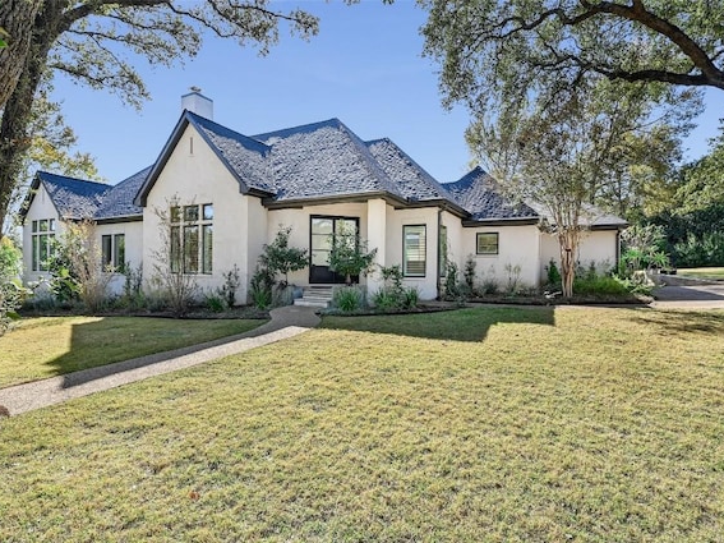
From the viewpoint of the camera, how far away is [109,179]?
107 feet

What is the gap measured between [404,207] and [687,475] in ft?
39.7

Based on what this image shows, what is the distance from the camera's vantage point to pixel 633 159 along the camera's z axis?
14399mm

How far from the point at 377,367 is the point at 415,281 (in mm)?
8636

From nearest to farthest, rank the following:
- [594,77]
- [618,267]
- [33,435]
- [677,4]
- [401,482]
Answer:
[401,482], [33,435], [677,4], [594,77], [618,267]

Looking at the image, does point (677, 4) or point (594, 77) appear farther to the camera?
point (594, 77)

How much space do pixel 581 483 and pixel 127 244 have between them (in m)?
19.4

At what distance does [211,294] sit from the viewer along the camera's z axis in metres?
14.6

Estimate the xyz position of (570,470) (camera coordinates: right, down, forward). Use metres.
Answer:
(2.00, 1.91, 3.85)

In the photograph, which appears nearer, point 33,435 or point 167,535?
point 167,535

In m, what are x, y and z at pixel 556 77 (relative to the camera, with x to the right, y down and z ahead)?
(6.28, -6.28, 13.00)

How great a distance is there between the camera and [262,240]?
1466 cm

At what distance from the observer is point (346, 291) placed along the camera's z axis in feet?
42.2

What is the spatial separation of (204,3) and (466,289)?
534 inches

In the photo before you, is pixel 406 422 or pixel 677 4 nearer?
pixel 406 422

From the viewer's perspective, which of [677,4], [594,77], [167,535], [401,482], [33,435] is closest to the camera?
[167,535]

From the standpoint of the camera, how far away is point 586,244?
66.5 feet

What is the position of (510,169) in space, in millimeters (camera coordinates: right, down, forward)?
(6003, -4135, 16315)

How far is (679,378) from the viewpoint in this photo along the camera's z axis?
241 inches

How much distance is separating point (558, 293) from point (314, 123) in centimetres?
1292

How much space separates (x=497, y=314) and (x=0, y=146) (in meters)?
11.1

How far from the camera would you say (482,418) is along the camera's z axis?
16.1 feet

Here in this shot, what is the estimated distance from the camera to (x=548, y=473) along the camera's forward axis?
3.81m
